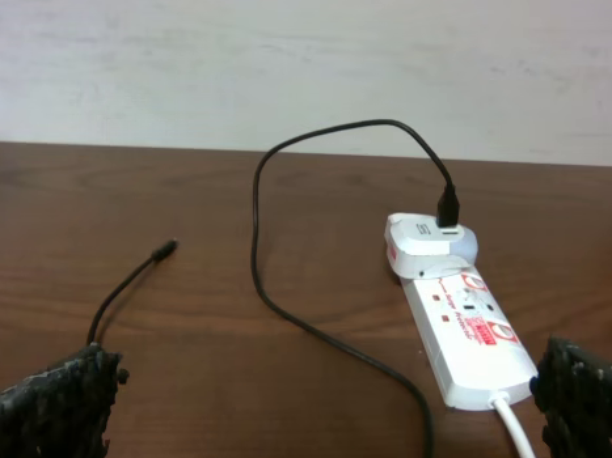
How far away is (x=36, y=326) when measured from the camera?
31.6cm

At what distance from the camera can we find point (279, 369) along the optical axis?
0.291 m

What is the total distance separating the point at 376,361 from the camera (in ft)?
0.976

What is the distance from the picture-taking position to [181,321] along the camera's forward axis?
1.069 feet

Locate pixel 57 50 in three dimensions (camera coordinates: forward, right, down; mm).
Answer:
(530, -308, -222)

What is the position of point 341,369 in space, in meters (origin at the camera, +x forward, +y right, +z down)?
(0.292, 0.025, 0.097)

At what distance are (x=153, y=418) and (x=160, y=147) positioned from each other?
425mm

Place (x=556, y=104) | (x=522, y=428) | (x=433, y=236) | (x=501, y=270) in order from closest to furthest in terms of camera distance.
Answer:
(x=522, y=428) < (x=433, y=236) < (x=501, y=270) < (x=556, y=104)

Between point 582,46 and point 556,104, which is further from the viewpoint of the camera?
point 556,104

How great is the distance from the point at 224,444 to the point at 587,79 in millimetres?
628

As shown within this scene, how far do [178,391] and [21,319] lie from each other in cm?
14.6

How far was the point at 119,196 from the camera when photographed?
0.482 metres

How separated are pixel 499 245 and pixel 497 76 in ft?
0.858

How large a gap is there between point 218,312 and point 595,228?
1.391 ft

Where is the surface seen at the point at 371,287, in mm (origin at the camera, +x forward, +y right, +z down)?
(369, 57, 51)

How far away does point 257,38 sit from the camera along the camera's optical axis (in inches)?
20.80

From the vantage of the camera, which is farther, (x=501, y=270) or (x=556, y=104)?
(x=556, y=104)

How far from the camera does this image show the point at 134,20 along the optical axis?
20.25 inches

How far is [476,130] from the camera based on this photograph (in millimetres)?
597

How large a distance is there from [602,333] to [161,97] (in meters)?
0.549

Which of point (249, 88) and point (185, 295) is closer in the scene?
point (185, 295)

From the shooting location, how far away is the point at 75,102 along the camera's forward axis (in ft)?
1.848

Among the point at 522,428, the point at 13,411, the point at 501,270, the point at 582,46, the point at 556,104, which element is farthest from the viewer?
the point at 556,104
